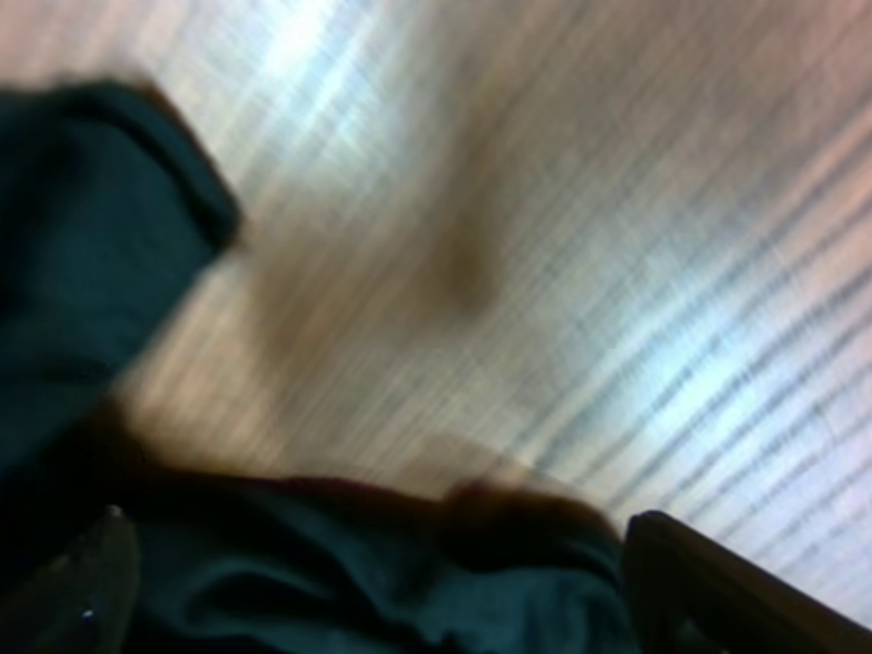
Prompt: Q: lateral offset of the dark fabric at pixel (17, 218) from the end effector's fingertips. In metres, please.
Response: left: 0.086

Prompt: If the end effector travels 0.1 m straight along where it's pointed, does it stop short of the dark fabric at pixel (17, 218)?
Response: no

